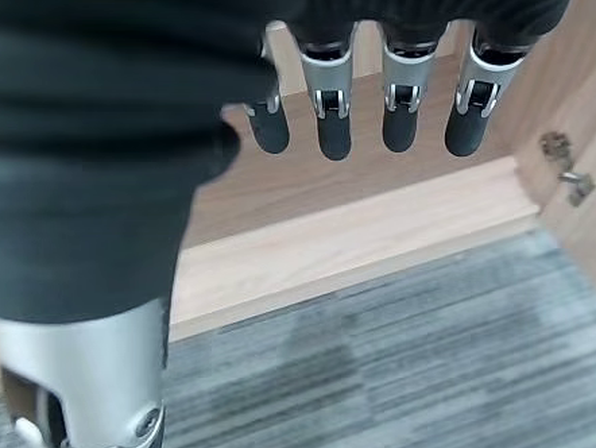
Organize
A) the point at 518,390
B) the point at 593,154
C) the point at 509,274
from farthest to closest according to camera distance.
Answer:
the point at 509,274 > the point at 518,390 > the point at 593,154

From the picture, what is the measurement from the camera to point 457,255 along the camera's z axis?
2.300 ft

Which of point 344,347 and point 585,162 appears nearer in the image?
point 585,162

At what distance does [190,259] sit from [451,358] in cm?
41.9

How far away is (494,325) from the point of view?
2.091 feet

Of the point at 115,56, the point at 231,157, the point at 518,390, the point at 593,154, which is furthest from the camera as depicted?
the point at 518,390

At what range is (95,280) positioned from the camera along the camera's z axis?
67 mm

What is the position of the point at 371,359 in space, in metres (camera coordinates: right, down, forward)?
(0.111, 0.204, 0.626)

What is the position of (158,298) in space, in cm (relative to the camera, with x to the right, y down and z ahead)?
(-2.6, 1.4, 8.1)

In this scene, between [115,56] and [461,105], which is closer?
[115,56]

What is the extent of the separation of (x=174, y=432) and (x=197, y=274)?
0.732ft

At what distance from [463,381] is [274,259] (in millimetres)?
331

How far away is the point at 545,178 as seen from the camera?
0.603 m

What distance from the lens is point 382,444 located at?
56.7 centimetres

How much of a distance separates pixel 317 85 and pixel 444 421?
22.55 inches

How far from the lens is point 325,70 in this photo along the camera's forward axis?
137 mm

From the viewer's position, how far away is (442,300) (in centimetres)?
66.5

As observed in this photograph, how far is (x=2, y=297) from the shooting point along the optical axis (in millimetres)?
67

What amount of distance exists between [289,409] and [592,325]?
47.8 cm

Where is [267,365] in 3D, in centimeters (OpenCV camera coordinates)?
(-4.6, 21.2, 63.4)

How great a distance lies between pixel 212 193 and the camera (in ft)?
2.298

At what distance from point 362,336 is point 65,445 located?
23.28 inches

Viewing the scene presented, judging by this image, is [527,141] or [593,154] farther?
[527,141]
